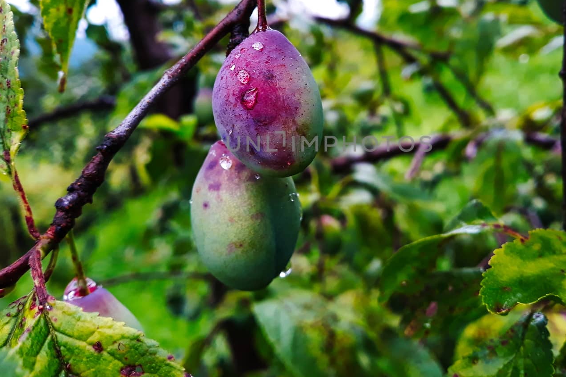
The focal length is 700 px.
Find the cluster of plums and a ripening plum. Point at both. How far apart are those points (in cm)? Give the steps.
Cluster of plums: at (255, 161), depth ~ 18.9 cm
Ripening plum: at (243, 221), depth ~ 20.7 cm
Gap in the image plane ~ 1.9 cm
Depth gap = 20.7 - 18.9 = 1.8 cm
Distance = sqrt(gap in the image plane**2 + depth gap**2) = sqrt(1.9**2 + 1.8**2) = 2.6 cm
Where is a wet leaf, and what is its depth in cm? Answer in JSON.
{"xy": [548, 272], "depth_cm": 18.5}
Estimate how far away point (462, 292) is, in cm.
23.3
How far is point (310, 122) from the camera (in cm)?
18.6
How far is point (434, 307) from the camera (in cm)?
23.8
